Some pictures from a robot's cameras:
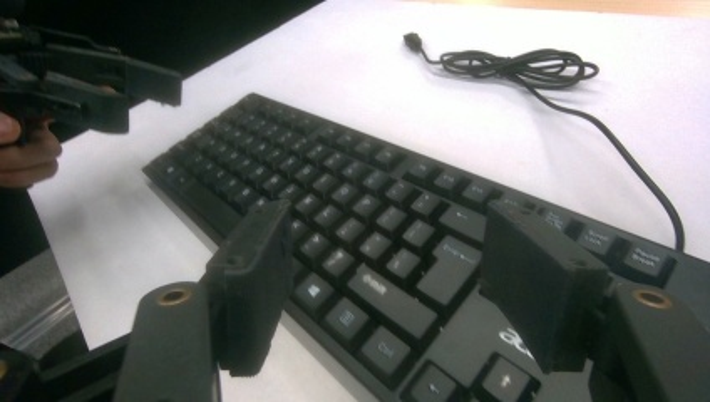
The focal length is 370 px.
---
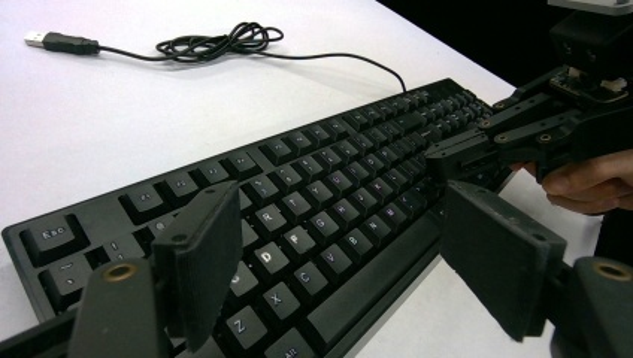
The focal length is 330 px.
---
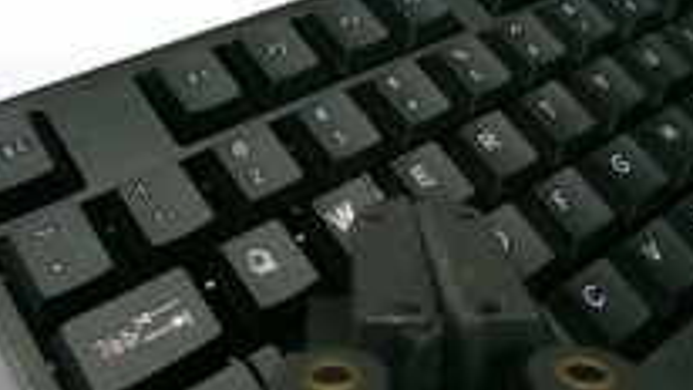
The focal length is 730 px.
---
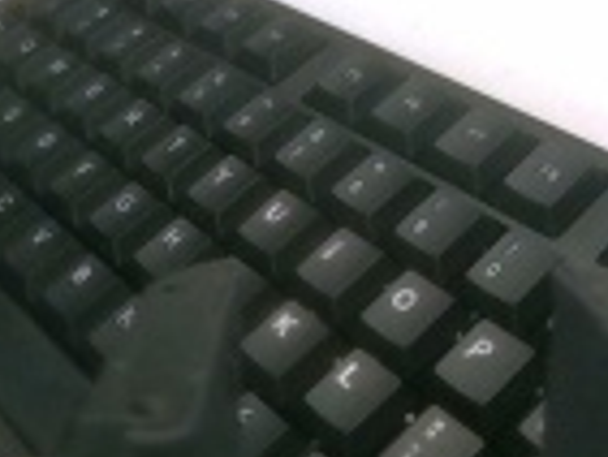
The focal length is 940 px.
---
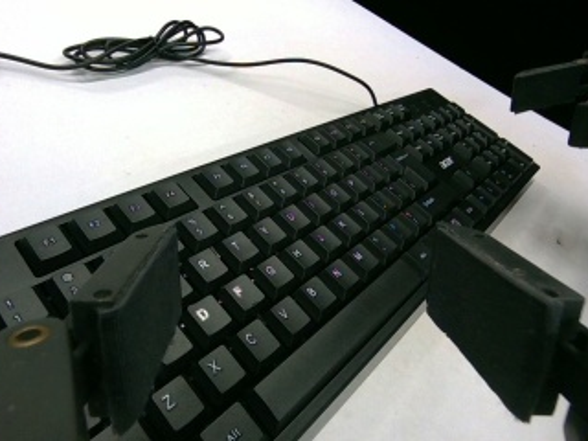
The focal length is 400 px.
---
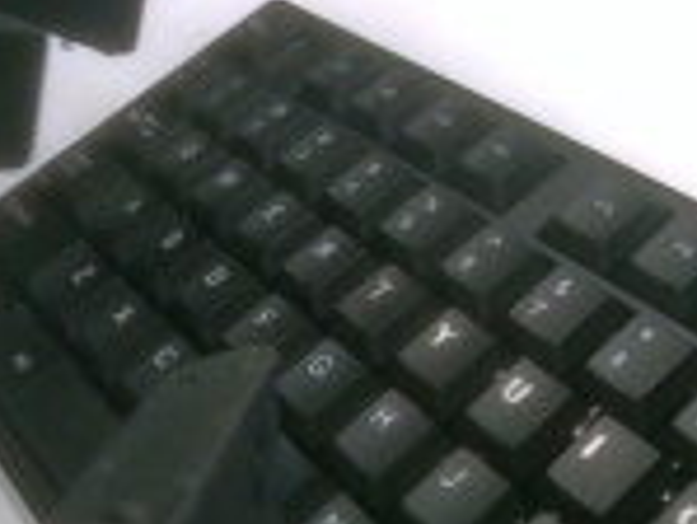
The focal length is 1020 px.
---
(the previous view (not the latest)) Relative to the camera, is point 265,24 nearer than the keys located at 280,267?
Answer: No
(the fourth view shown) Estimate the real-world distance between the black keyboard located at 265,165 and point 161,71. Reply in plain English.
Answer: Straight-line distance, the black keyboard located at 265,165 to point 161,71: 49 millimeters.
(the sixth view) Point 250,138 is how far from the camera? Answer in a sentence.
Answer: The depth of point 250,138 is 242 millimeters.
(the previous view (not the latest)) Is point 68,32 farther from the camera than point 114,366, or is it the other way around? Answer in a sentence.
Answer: As for point 68,32 and point 114,366, the farther away is point 68,32.
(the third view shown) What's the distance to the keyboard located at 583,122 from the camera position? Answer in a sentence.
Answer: The photo places the keyboard located at 583,122 at a depth of 160 millimeters.
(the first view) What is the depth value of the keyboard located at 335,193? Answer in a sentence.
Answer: The keyboard located at 335,193 sits 227 millimeters from the camera.
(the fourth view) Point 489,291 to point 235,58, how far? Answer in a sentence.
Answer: The actual distance between point 489,291 and point 235,58 is close to 105 millimeters.
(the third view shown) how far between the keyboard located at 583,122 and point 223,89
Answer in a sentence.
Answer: The Euclidean distance from the keyboard located at 583,122 to point 223,89 measures 78 millimeters.
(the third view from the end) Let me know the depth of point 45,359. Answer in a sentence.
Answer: Point 45,359 has a depth from the camera of 193 millimeters.
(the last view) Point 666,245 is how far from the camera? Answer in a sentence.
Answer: Relative to the camera, point 666,245 sits at a depth of 177 millimeters.
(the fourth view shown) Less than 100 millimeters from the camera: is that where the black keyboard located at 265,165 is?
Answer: No
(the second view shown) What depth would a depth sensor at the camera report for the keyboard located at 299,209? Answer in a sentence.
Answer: From the lens, the keyboard located at 299,209 is about 183 millimeters away.
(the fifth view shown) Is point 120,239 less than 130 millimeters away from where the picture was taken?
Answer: No
